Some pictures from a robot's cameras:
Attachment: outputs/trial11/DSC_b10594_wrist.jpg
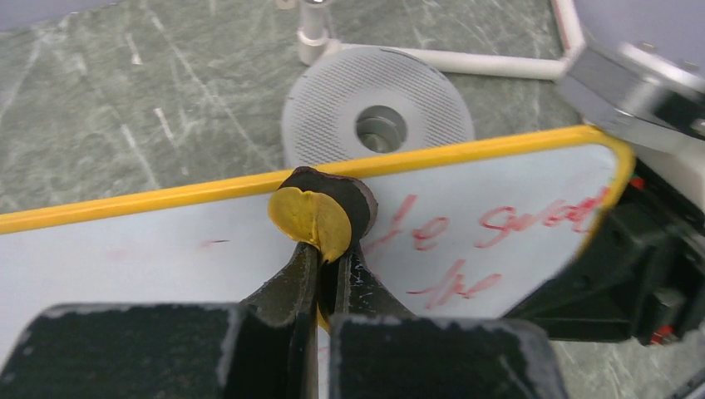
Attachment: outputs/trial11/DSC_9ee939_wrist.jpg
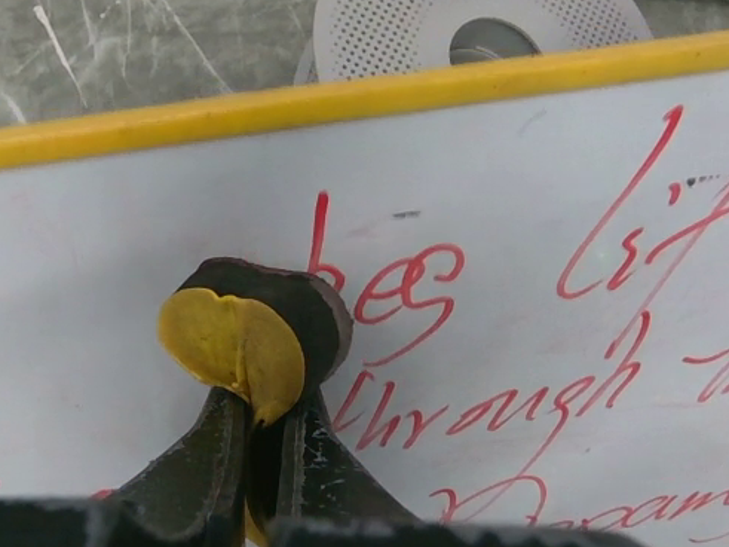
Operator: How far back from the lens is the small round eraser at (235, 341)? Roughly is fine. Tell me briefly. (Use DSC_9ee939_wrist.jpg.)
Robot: That's 12 centimetres.
